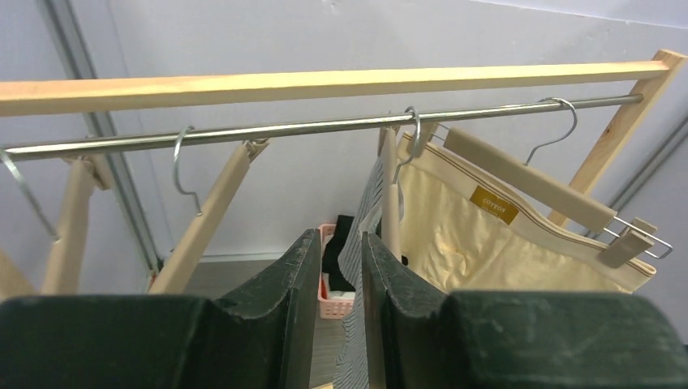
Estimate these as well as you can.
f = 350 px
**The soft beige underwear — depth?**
Roughly 451 mm from the viewpoint.

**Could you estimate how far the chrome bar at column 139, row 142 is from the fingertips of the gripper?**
That's about 149 mm.

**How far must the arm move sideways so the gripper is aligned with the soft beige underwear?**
For the soft beige underwear: 193 mm right.

